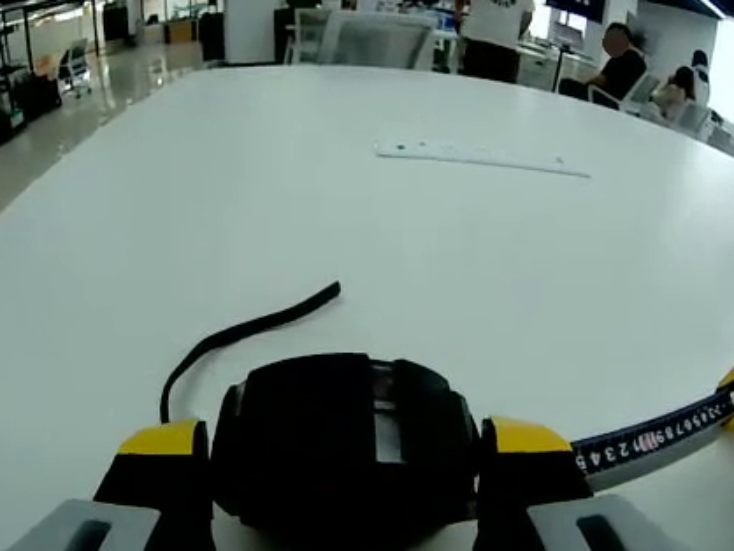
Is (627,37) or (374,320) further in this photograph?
(627,37)

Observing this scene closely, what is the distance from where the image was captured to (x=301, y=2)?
2.892 metres

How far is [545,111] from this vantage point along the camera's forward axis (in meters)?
0.662

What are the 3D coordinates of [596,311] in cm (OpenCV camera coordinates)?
(16.4, 2.9, 23.2)

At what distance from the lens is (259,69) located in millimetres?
782

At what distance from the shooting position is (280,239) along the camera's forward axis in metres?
0.274

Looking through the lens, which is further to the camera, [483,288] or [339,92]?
[339,92]

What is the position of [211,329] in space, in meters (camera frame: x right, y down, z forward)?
(-0.090, 0.033, 0.205)

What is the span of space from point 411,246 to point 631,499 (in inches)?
8.93

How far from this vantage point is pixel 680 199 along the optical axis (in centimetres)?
41.1

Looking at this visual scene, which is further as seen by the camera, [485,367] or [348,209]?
[348,209]

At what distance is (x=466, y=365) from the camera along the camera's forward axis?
198 mm

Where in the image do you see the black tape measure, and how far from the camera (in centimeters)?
(343, 455), 7.5 centimeters

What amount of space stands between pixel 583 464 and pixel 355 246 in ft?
0.679

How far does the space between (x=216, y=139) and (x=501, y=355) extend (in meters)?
0.407

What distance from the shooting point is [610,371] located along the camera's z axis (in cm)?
19.3

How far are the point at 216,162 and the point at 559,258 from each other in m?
0.352

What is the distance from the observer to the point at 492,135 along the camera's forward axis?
487mm
